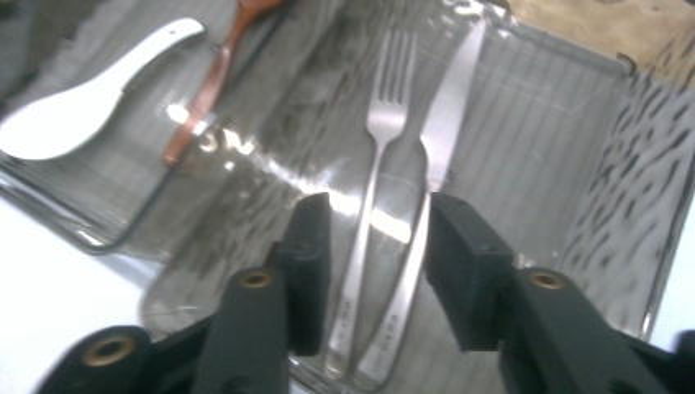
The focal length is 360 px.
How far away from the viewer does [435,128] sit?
215 mm

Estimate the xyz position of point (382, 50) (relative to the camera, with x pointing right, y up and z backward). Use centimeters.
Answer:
(2.4, 9.7, -23.6)

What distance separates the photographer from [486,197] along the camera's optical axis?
0.207 meters

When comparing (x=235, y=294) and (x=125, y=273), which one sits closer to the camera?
(x=235, y=294)

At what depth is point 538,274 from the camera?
2.71 inches

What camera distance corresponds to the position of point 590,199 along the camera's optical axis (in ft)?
0.649

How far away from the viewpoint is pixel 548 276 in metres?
0.068

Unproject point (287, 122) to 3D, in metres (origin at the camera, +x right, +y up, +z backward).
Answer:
(-0.037, 0.047, -0.223)

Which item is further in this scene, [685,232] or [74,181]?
[74,181]

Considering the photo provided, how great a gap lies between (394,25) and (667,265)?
0.200 metres

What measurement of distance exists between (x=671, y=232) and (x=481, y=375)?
0.107 metres

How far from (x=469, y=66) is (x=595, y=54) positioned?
84 mm

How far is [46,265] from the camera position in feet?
0.669

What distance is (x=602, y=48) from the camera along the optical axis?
8.97 inches

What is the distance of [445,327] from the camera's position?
0.617 ft

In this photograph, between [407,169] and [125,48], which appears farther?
[125,48]

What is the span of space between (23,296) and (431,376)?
0.751 feet

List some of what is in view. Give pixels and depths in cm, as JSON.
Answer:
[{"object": "knife", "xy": [451, 99], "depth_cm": 22.1}, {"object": "white spoon", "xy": [90, 99], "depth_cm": 21.6}, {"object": "steel fork", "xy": [386, 123], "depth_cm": 21.7}]
